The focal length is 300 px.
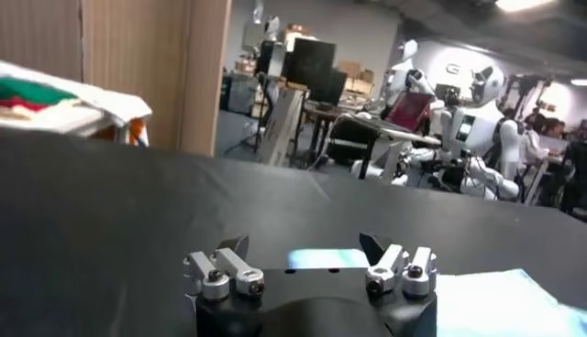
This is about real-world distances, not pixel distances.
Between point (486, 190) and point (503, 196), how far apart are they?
9.8 cm

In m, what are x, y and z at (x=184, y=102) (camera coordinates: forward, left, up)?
(1.802, 0.654, 0.404)

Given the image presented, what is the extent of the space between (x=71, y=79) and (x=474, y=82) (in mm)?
2238

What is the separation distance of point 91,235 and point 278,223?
0.658 feet

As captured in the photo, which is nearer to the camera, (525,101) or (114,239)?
(114,239)

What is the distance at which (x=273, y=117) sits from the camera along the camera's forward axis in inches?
114.47

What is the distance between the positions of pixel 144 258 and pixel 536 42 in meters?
7.79

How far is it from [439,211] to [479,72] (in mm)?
1652

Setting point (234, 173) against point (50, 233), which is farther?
point (234, 173)

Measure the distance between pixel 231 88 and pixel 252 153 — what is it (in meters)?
2.67

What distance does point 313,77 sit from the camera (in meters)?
2.18

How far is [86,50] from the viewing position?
4.720 ft

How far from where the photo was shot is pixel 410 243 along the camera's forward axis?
41.2cm

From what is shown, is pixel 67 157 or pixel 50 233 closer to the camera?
pixel 50 233

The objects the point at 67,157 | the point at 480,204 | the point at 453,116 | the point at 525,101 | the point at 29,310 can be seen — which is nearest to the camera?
the point at 29,310

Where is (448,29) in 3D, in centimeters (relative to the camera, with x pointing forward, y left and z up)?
(620.1, -322.4, 290.1)

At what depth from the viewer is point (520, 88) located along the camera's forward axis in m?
2.26

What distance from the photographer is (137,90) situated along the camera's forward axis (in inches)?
64.89

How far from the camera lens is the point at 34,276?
0.23 meters

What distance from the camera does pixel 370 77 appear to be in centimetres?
645.7

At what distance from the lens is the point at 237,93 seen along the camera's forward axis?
5.82m

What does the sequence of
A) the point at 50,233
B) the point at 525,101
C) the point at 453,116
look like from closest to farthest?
the point at 50,233 → the point at 453,116 → the point at 525,101

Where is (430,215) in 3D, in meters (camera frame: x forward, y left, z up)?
(0.527, -0.240, -0.081)
